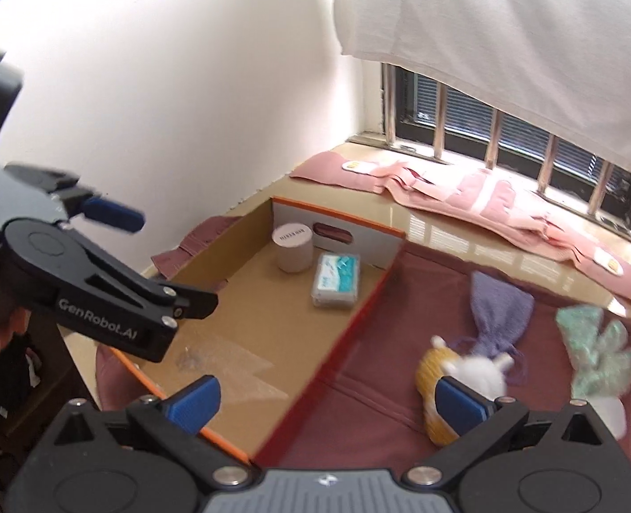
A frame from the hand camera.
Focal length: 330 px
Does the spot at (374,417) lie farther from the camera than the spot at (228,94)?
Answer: no
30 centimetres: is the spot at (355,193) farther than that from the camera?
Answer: yes
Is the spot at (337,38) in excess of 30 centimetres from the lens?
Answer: yes
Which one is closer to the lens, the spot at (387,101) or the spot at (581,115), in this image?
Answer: spot at (581,115)
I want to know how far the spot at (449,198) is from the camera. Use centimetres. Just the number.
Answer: 59.0
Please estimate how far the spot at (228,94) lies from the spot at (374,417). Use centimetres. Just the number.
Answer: 55.7
